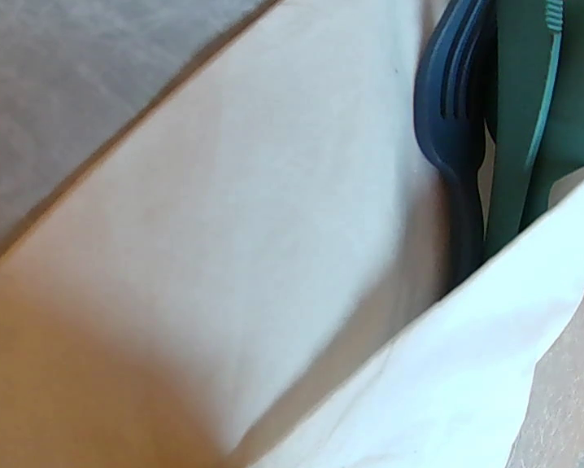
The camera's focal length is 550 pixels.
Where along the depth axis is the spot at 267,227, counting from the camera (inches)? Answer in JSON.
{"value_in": 3.3}
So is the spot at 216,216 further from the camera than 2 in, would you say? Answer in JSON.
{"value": true}
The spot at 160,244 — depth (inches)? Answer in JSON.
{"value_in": 2.9}
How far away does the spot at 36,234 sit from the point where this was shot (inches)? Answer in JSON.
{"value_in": 2.5}
